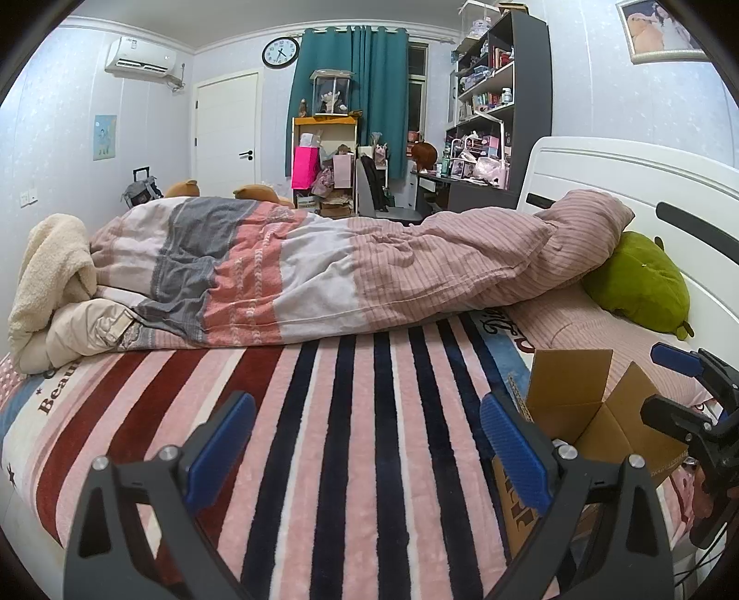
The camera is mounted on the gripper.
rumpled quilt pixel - (324,263)
